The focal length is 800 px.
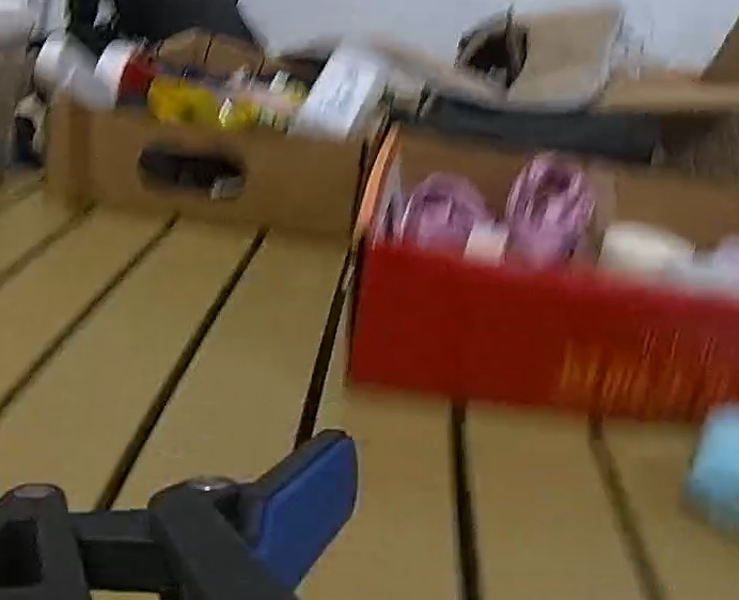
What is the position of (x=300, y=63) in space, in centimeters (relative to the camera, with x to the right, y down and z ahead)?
(-7.2, -22.5, 74.8)

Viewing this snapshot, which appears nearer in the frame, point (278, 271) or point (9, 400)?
point (9, 400)

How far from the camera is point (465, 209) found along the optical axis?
1.563 feet

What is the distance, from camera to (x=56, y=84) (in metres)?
0.427

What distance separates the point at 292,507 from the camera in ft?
0.394

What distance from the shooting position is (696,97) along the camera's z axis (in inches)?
24.66

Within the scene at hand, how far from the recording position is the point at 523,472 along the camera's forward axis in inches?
11.45

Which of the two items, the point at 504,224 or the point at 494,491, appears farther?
the point at 504,224

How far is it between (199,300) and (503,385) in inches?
6.43

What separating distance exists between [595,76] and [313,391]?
0.461m

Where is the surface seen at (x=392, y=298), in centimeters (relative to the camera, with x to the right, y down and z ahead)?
(0.9, -0.1, 31.1)

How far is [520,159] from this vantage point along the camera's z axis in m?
0.501

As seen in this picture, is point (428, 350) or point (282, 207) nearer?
point (428, 350)

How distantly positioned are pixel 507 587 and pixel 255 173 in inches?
12.78

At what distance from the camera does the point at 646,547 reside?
0.253 metres

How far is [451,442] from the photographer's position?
1.009ft

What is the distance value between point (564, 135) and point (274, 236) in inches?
9.05
